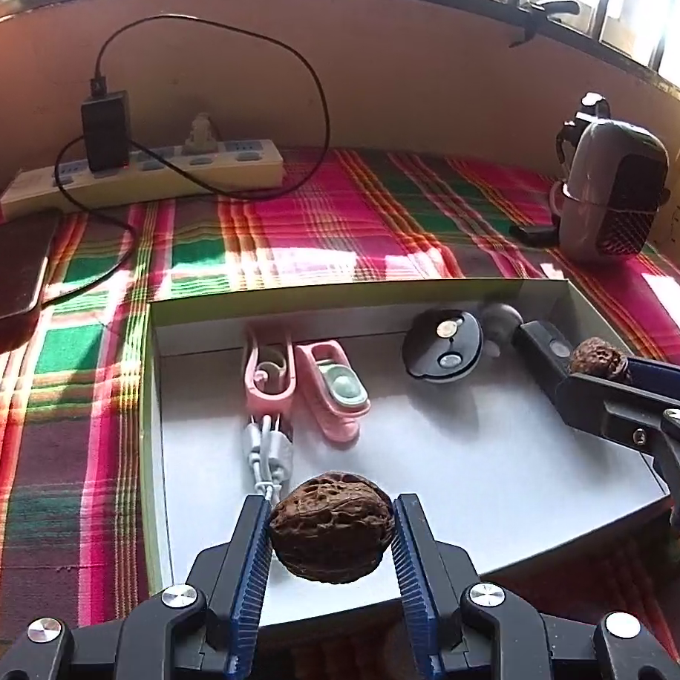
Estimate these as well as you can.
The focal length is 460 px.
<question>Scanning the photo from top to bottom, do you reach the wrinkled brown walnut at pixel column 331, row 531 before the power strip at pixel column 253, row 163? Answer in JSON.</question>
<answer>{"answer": "no"}</answer>
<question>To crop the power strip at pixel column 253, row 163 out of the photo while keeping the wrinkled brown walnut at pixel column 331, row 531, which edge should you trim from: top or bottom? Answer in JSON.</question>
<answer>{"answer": "top"}</answer>
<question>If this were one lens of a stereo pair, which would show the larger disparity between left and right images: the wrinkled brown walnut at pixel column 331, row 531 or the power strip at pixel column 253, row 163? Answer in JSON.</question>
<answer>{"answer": "the wrinkled brown walnut"}</answer>
